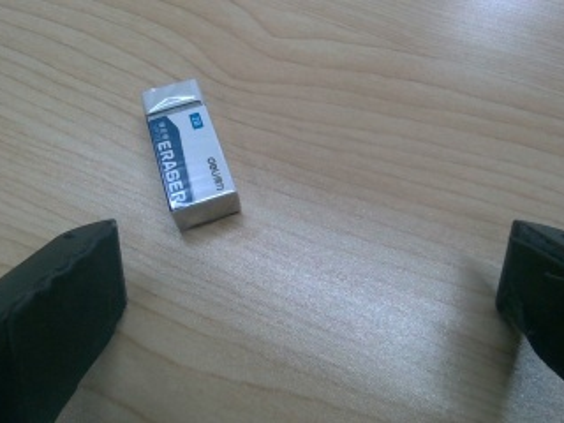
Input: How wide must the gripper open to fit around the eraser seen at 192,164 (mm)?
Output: Something like 17 mm.
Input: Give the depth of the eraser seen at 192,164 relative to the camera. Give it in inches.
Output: Roughly 4.0 in.
